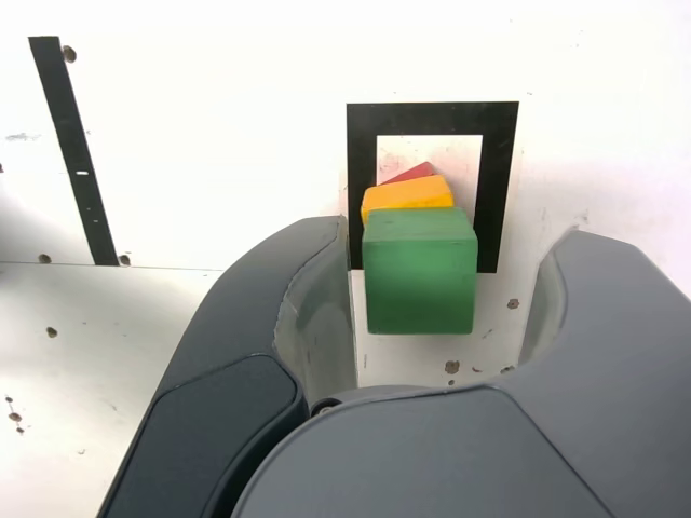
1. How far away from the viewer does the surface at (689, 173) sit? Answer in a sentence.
The camera is 0.239 m from the surface at (689, 173).
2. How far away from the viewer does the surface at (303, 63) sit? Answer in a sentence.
The camera is 0.239 m from the surface at (303, 63).
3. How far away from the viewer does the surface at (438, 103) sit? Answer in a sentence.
The camera is 0.240 m from the surface at (438, 103).
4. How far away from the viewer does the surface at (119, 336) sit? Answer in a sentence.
The camera is 0.333 m from the surface at (119, 336).
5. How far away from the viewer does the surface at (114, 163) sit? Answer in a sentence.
The camera is 0.276 m from the surface at (114, 163).
